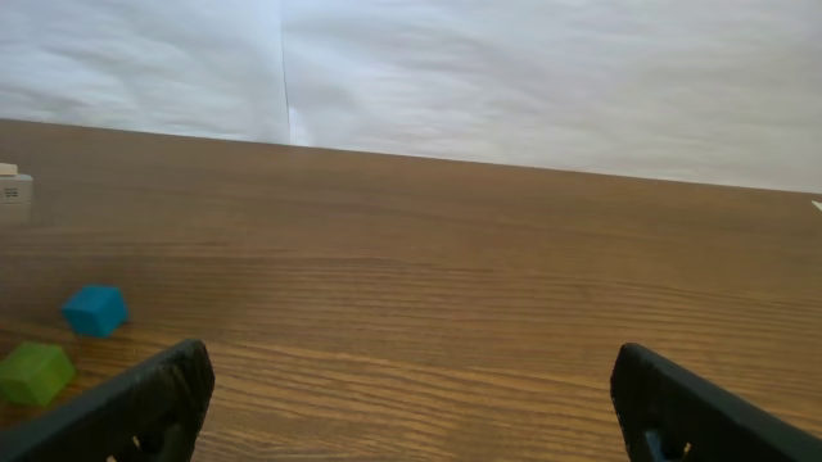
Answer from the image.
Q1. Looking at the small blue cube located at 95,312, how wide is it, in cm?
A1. 4cm

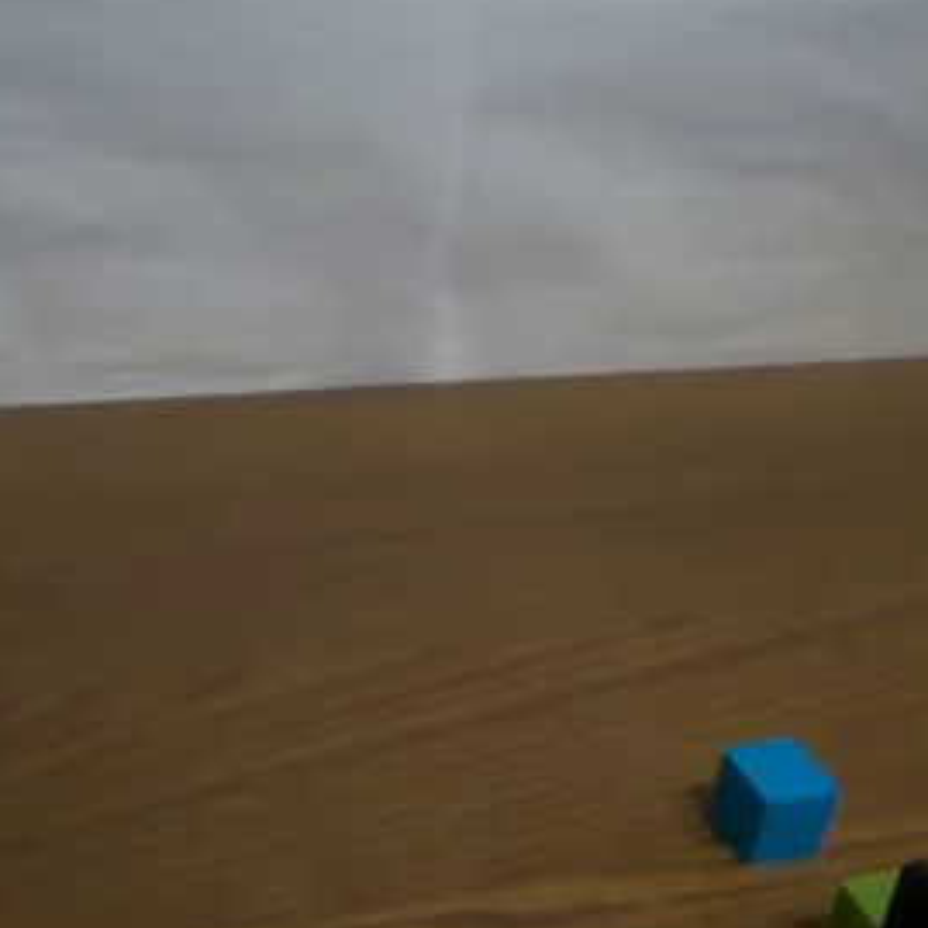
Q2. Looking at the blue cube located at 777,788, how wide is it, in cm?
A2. 4cm

